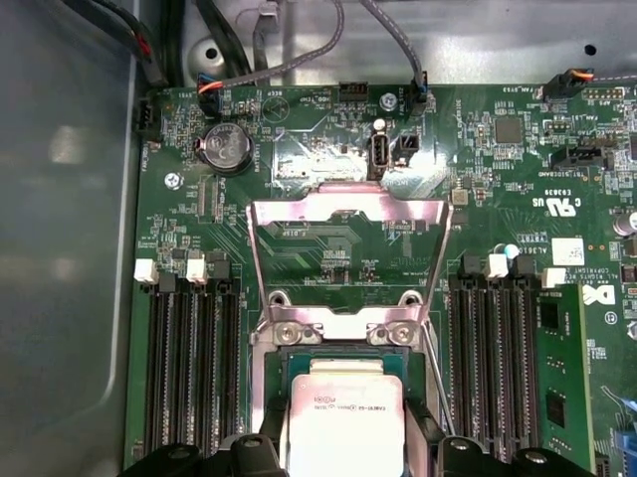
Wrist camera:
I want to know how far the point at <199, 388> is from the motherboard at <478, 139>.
0.158 metres
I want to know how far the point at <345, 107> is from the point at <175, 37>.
0.098 metres
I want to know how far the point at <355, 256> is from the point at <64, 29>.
0.131 metres
